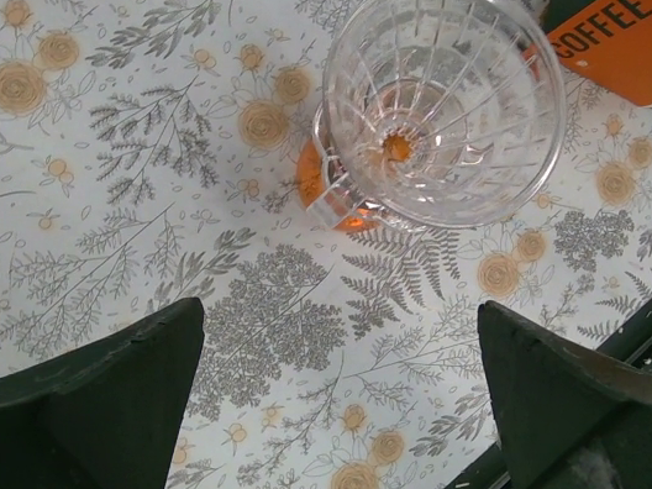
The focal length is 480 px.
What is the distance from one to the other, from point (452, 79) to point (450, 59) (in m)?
0.011

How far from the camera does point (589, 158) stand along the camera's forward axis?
435 mm

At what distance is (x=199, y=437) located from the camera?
0.374m

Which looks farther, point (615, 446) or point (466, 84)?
point (466, 84)

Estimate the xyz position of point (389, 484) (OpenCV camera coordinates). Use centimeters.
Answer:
(5.3, 20.1, 39.6)

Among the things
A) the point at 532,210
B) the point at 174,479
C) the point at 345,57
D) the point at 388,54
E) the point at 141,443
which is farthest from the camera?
the point at 532,210

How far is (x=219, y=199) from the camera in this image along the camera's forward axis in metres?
0.383

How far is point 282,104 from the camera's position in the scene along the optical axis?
0.393 metres

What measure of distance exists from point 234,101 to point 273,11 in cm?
8.3

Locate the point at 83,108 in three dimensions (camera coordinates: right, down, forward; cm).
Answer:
(-18.4, -10.3, 37.0)

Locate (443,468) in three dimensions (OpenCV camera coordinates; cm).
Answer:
(10.1, 19.1, 40.3)

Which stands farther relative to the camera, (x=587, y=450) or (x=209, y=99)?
(x=209, y=99)

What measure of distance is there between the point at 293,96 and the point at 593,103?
0.279 metres

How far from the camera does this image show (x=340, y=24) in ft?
1.323

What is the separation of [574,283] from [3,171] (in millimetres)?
478

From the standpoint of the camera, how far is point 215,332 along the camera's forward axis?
0.379 metres

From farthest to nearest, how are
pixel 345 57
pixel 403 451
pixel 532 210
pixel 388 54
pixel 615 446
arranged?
pixel 532 210 > pixel 403 451 > pixel 388 54 > pixel 345 57 > pixel 615 446

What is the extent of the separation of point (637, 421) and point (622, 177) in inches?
17.72

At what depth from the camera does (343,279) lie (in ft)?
1.300

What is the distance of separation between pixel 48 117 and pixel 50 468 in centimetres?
36.0

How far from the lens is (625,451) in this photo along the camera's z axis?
0.069 meters

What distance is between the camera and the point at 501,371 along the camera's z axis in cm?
12.4

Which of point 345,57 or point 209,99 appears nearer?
point 345,57
